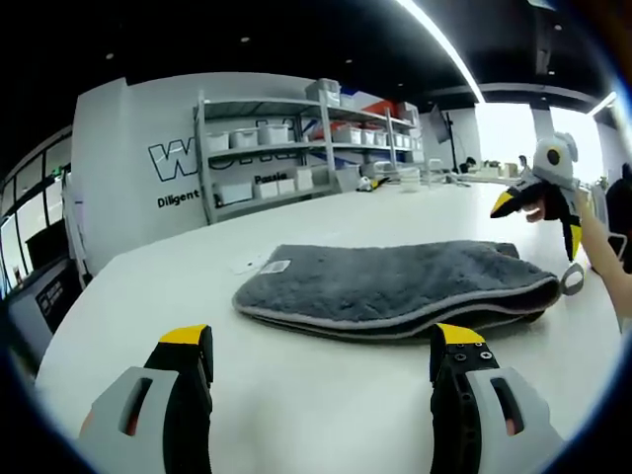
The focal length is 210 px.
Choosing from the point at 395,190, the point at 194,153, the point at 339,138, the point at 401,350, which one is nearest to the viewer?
the point at 401,350

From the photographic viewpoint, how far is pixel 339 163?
3.343 m

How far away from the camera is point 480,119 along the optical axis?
13.448ft

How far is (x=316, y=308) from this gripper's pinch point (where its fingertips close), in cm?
6.2

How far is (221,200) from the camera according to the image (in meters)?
2.028

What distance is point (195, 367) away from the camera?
0.208 ft

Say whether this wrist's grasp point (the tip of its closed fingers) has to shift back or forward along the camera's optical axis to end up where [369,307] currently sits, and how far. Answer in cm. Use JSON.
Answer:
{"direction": "forward", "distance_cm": 4.8}

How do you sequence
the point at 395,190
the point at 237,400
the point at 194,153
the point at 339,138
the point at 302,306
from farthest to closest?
the point at 339,138
the point at 194,153
the point at 395,190
the point at 302,306
the point at 237,400

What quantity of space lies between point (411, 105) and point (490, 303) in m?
5.957

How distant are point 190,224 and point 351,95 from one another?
3623mm

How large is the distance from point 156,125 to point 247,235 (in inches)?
90.60

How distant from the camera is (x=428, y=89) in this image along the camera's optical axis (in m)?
3.607

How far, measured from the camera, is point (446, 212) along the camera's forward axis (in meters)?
0.539

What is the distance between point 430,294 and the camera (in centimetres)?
15.5

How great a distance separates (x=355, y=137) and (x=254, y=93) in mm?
1572

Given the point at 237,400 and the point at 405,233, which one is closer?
the point at 237,400

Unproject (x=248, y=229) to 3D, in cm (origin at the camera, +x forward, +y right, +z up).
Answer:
(63.1, -22.4, 2.1)

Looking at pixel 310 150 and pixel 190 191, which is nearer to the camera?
pixel 190 191

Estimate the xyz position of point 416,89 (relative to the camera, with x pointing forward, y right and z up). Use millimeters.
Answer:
(3611, 2235, 3416)

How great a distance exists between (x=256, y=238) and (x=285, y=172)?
2.432 meters

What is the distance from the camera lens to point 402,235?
40.5cm

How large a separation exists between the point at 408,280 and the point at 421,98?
237.24 inches

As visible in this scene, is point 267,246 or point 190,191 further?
point 190,191

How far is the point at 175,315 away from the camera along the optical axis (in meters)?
0.215

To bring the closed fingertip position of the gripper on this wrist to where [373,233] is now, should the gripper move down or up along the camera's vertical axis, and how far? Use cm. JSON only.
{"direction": "up", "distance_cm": 5.6}

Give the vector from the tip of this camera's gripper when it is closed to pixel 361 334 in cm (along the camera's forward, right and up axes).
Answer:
(3.6, 3.8, -3.2)

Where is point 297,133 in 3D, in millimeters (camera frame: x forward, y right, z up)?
(2774, -324, 1483)
